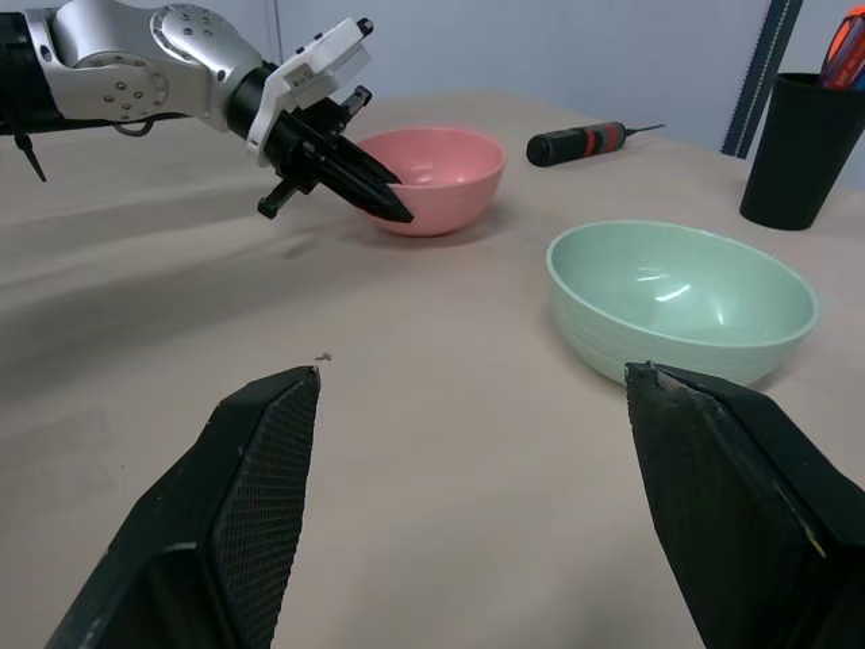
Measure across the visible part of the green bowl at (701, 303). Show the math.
True span: about 12.1 cm
Opposite edges: (552, 300), (818, 306)
Apparent span = sqrt((818 - 552)^2 + (306 - 300)^2) = 266 px
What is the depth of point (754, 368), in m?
0.24
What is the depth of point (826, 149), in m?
0.41
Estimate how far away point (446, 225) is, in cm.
39.1
